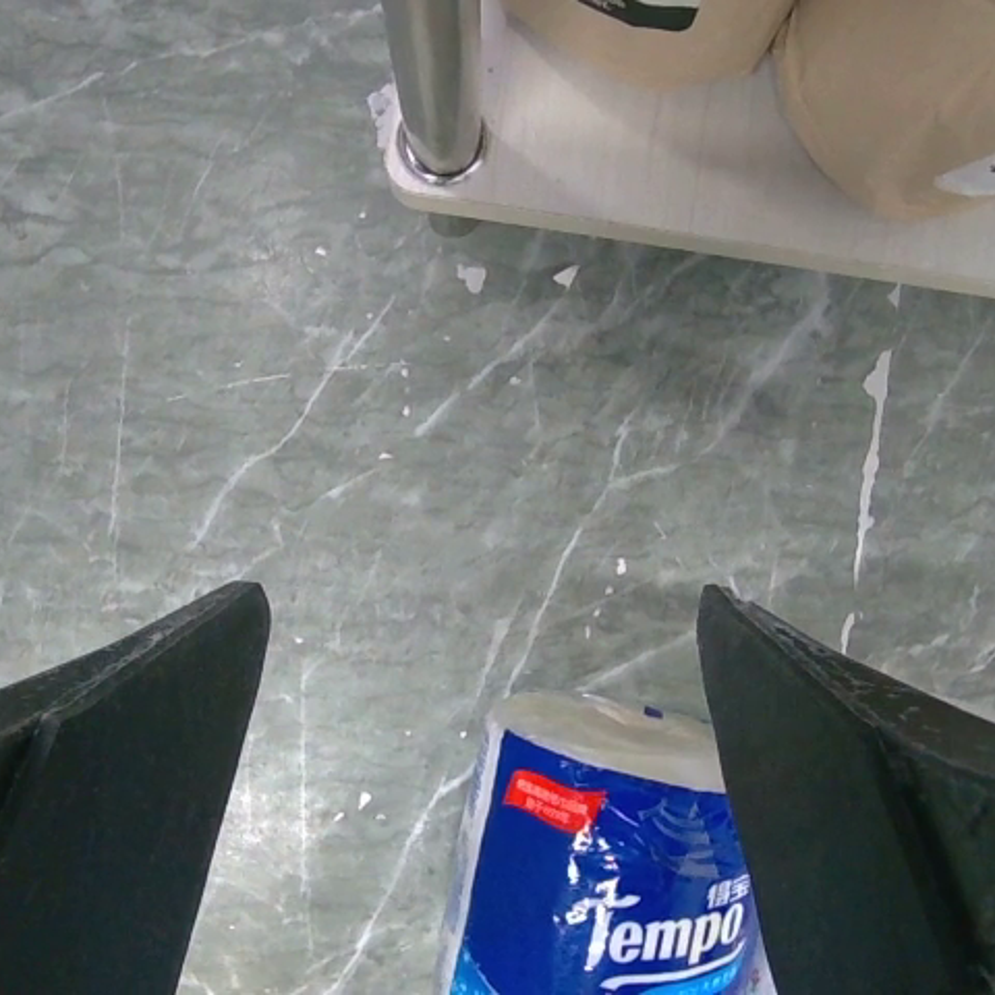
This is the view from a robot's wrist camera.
the shelf post offset from the fingertips along pointing direction:
14.3 centimetres
range to the blue roll from gripper tips:
13.1 centimetres
the shelf post left-right offset from the jaws:
left: 2.3 centimetres
